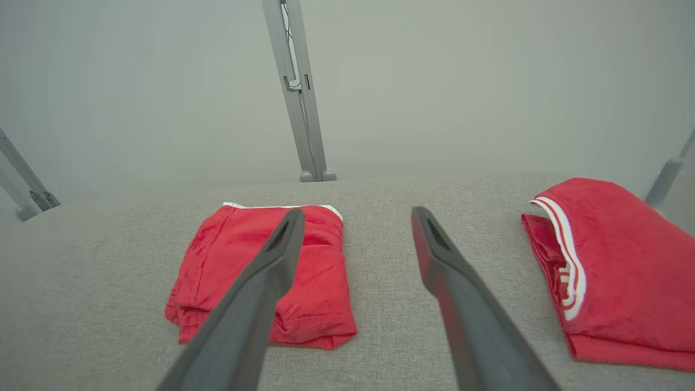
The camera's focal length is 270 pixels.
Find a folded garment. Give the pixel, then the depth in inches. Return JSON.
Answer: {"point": [321, 271], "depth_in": 9.9}
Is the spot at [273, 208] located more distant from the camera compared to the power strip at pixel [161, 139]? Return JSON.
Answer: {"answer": null}
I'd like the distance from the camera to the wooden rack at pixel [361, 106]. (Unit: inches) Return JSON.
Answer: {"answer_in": null}
